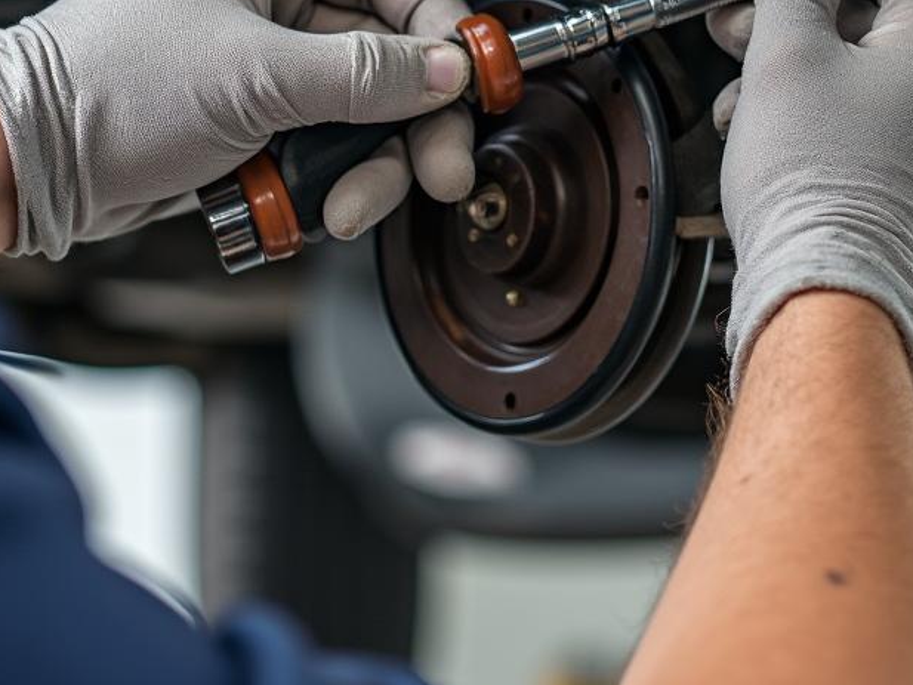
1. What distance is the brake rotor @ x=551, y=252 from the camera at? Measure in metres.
1.27 metres
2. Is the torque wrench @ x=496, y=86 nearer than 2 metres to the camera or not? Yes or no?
yes
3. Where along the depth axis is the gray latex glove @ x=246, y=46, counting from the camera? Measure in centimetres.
127 centimetres
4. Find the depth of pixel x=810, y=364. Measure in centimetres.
110 centimetres
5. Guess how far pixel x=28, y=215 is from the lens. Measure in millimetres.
1310 millimetres
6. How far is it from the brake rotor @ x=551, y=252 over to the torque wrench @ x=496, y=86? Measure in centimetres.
7 centimetres
